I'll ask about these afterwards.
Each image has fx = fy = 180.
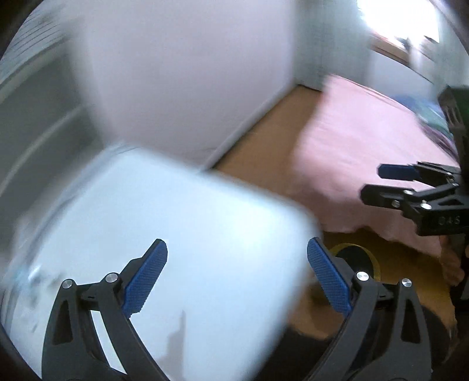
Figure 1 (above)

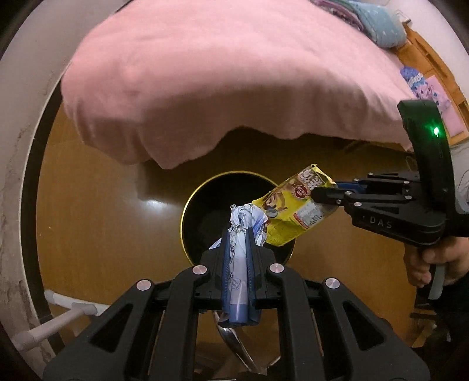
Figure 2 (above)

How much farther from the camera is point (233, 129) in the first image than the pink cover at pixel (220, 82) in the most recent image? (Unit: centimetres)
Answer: 97.8
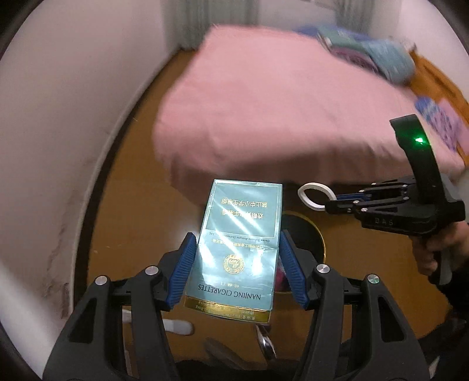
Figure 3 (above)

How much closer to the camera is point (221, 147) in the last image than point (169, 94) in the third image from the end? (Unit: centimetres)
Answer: 20.3
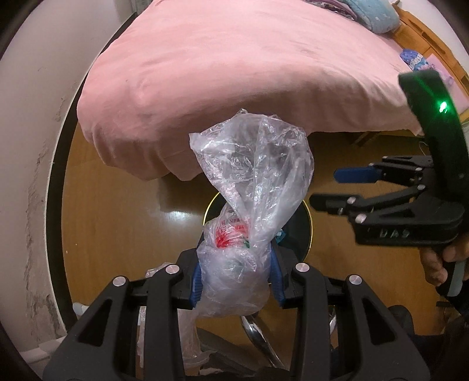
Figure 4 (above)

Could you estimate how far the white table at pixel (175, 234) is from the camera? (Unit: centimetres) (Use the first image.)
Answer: 19.8
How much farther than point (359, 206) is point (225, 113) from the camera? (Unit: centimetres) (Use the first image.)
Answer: 52.7
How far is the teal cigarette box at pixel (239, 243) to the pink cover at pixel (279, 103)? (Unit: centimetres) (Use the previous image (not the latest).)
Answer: 53.9
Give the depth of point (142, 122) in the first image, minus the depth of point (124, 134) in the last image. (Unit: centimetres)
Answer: 29.8
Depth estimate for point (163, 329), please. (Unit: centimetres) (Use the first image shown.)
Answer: 12.7
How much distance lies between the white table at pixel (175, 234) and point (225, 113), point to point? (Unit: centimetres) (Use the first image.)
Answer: 99.8
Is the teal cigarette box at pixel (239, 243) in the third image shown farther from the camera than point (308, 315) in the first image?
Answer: Nope
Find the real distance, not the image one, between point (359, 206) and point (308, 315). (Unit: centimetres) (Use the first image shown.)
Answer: 51.6
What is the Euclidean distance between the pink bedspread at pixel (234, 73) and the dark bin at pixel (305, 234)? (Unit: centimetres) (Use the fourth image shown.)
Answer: 37.4
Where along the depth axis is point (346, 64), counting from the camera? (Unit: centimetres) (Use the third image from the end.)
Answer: 34.3
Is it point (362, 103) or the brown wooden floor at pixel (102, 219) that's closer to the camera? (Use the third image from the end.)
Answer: point (362, 103)
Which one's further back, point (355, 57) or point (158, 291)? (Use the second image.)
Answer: point (355, 57)
